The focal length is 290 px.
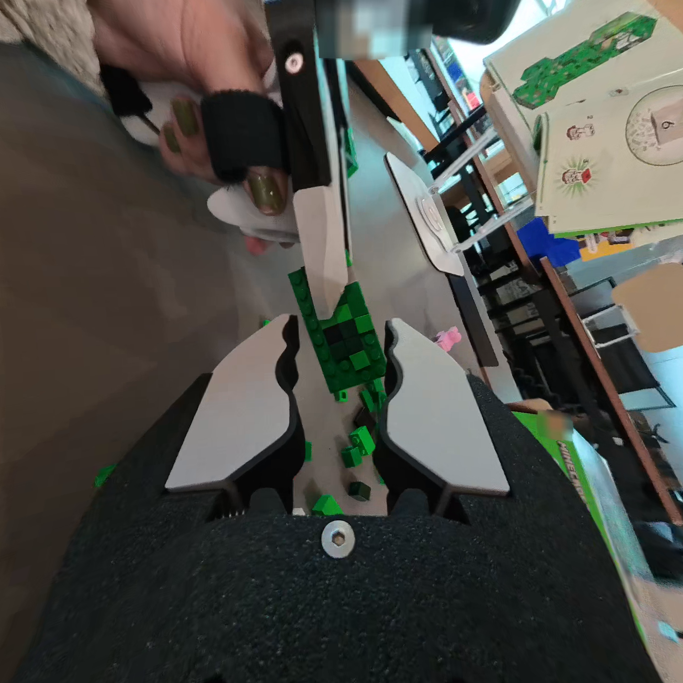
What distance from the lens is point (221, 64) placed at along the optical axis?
100mm

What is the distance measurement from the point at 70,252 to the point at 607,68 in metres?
0.612

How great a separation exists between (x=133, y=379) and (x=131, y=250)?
0.204 ft

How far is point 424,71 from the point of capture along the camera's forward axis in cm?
198.6

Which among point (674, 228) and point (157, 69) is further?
point (674, 228)

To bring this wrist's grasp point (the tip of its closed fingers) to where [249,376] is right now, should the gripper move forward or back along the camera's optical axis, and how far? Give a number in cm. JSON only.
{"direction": "back", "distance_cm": 5.3}

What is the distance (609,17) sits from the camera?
384mm

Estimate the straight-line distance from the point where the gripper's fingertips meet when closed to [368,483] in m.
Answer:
0.114

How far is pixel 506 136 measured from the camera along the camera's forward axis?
16.48 inches

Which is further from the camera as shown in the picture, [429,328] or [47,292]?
[429,328]

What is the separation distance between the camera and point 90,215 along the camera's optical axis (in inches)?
5.00

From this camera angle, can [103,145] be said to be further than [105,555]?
Yes

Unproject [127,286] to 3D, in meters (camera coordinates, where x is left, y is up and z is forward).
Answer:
(0.095, 0.024, 0.127)

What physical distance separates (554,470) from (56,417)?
148 mm

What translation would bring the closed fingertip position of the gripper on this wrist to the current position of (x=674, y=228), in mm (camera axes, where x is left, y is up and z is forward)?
(-374, 117, 179)

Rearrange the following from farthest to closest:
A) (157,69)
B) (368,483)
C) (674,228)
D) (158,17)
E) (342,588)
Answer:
(674,228) > (368,483) > (157,69) > (158,17) > (342,588)

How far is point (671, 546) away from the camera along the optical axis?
2.642 metres

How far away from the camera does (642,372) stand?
5.958 ft

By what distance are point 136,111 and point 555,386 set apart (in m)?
2.345

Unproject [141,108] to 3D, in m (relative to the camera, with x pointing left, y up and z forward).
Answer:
(0.095, 0.111, 0.136)

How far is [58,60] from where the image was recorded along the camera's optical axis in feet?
0.410

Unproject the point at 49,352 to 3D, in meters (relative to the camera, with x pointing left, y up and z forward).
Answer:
(0.103, -0.004, 0.101)

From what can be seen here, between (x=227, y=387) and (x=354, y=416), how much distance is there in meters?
0.129

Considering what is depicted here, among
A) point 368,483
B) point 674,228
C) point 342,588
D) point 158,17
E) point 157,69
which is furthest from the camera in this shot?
point 674,228

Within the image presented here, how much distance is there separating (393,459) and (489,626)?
33 mm

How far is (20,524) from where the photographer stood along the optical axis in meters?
0.083

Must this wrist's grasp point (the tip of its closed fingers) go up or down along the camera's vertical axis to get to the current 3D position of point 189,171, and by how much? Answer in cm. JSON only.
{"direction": "up", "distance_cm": 7.6}
